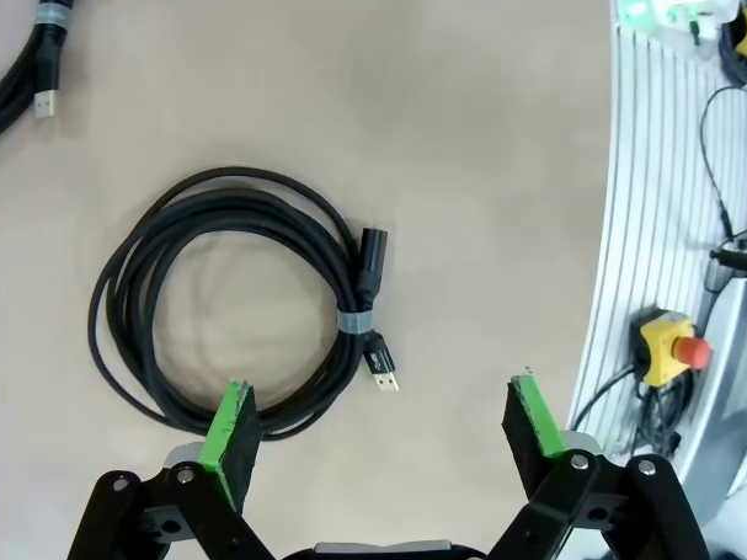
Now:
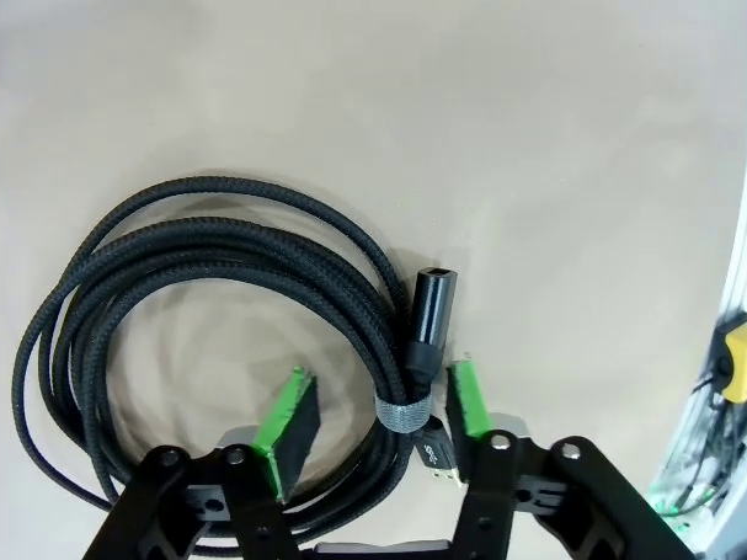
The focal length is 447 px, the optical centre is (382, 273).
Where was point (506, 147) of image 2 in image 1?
[416, 157]
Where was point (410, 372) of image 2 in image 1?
[360, 293]
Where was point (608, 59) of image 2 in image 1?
[486, 99]
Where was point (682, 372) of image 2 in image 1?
[571, 325]
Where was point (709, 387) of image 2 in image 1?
[632, 376]
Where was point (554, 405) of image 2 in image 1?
[465, 340]
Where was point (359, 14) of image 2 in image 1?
[328, 77]
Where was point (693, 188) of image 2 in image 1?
[558, 184]
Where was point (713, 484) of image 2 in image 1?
hidden
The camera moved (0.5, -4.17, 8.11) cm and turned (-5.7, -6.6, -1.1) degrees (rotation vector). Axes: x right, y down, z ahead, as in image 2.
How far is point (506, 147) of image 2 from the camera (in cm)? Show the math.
In image 1: (416, 157)
Lens distortion: small
With the camera's turn undone = (416, 157) rotated by (5.7, 6.6, 1.1) degrees = (473, 107)
Disparity in y = 107 − 147 = -40 px
Pixels from centre = 107 − 273 = -166 px
Depth = (focal length × move down − pixels from centre × move ahead) / disparity = (447 × (-4.17) − (-166) × 8.11) / (-40) = (-1863.99 − (-1346.26)) / (-40) = -517.73 / (-40) = 12.9 cm
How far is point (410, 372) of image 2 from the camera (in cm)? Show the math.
In image 1: (360, 293)
Lens distortion: small
With the camera's turn undone = (360, 293) rotated by (5.7, 6.6, 1.1) degrees = (412, 249)
Disparity in y = 249 − 372 = -123 px
Pixels from centre = 249 − 273 = -24 px
Depth = (focal length × move down − pixels from centre × move ahead) / disparity = (447 × (-4.17) − (-24) × 8.11) / (-123) = (-1863.99 − (-194.64)) / (-123) = -1669.35 / (-123) = 13.6 cm
